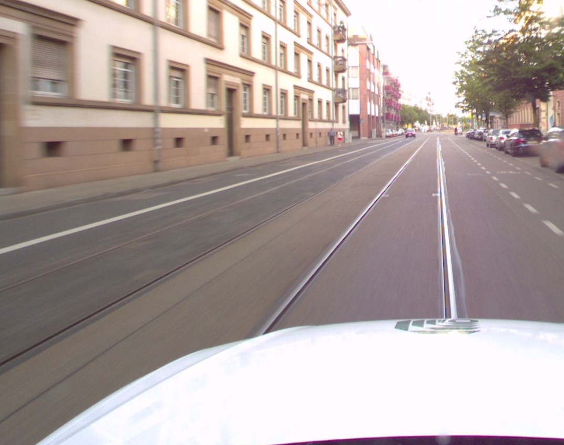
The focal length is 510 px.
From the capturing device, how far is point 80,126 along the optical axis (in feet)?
55.9

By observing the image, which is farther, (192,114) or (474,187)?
(192,114)

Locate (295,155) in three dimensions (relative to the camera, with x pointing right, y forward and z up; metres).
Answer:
(0.97, 31.64, 3.93)

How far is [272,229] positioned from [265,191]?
17.8 feet

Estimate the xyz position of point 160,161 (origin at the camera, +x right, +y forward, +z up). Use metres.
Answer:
(-4.27, 21.20, 2.38)

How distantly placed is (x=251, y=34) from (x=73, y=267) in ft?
81.4

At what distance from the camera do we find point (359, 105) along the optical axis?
7731cm

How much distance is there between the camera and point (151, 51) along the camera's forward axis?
65.9ft

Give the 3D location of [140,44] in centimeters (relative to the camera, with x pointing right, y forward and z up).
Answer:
(-481, 1950, 629)

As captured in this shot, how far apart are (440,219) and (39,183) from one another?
1149 centimetres

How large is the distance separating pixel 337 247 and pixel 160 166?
15245 millimetres

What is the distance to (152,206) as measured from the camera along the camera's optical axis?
12065 millimetres

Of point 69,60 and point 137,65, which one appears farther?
point 137,65

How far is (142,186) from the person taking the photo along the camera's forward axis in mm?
16529

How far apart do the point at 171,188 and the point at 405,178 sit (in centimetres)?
675

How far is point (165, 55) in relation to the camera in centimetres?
2102

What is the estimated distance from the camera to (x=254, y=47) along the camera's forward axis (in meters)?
29.9

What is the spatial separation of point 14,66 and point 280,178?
7.35 meters

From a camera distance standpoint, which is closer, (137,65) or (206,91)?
(137,65)

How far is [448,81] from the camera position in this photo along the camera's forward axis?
192ft

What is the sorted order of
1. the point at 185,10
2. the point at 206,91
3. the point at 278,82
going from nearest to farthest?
1. the point at 185,10
2. the point at 206,91
3. the point at 278,82

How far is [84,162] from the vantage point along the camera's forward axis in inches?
684

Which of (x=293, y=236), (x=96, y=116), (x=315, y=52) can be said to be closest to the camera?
(x=293, y=236)
